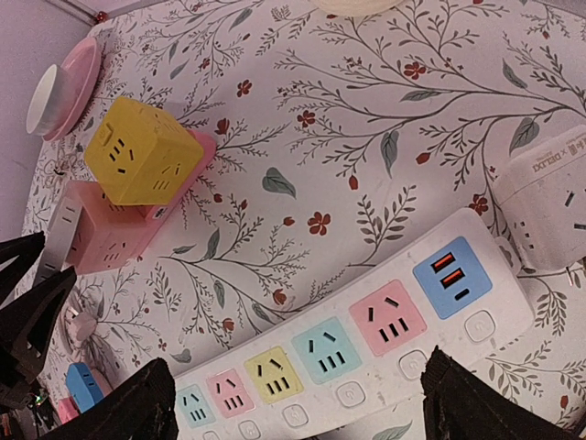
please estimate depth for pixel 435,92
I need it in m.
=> 0.191m
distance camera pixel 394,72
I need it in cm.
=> 20.5cm
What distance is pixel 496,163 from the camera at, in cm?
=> 17.0cm
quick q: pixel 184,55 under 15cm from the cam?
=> no
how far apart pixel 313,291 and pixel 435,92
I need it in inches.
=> 6.4in
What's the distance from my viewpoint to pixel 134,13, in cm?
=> 39.1cm
